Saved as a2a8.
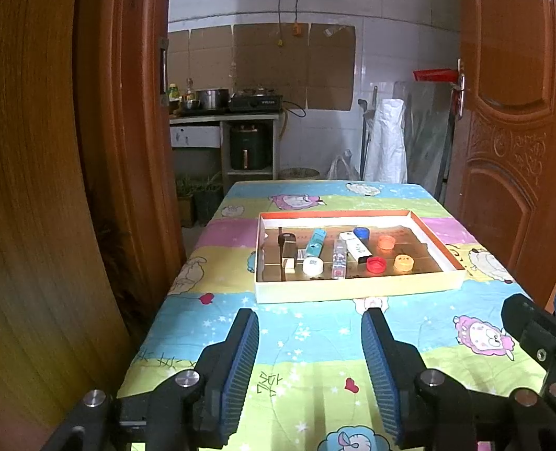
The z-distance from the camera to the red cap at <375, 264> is 46.9 cm.
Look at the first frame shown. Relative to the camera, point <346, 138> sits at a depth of 232.6 cm.
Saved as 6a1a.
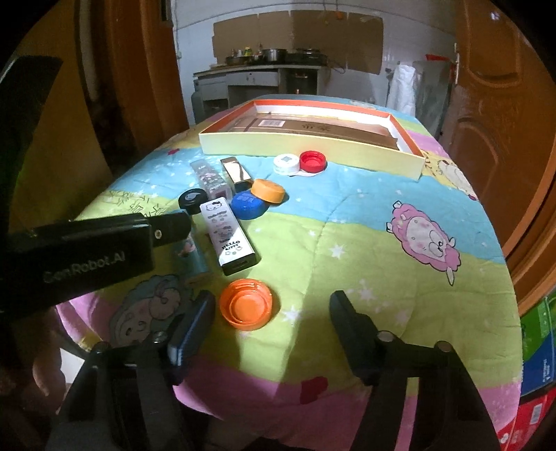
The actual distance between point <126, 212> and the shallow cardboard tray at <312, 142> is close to 22.9 cm.
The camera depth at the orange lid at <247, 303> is 12.5 cm.
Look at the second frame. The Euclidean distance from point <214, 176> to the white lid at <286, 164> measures 7.9 cm.
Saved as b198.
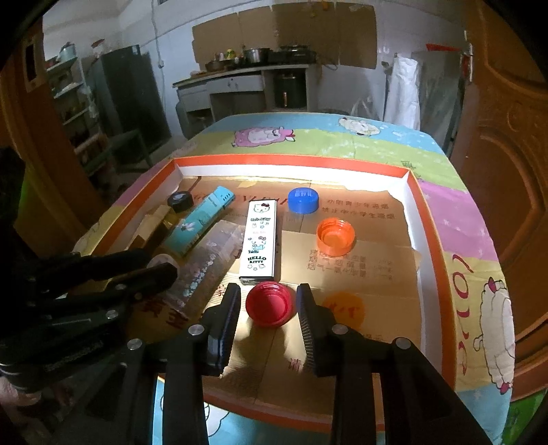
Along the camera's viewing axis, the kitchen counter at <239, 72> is 121.1 cm out.
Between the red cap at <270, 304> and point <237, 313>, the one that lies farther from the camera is the red cap at <270, 304>.
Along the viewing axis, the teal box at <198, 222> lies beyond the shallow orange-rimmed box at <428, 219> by 4.2 cm.
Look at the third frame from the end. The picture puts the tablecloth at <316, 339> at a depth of 34.7 cm.
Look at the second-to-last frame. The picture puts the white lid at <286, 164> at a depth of 22.6 cm.
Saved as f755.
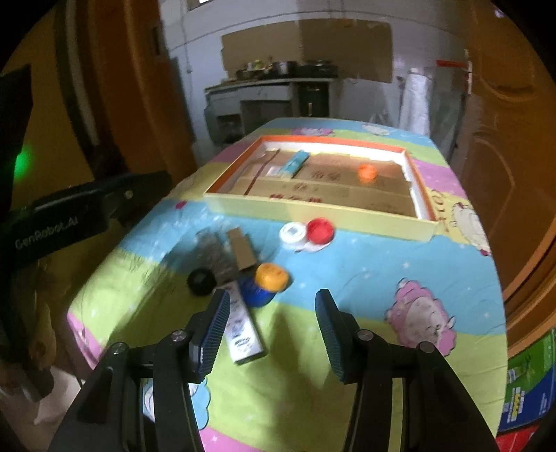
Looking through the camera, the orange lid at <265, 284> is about 18.6 cm away.
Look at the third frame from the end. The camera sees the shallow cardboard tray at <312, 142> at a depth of 23.1 cm.
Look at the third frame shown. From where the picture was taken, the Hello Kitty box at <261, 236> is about 16.3 cm away.
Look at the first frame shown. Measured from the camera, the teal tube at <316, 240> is 52.1 cm away.
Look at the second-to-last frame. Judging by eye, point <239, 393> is 10.1 cm from the camera.
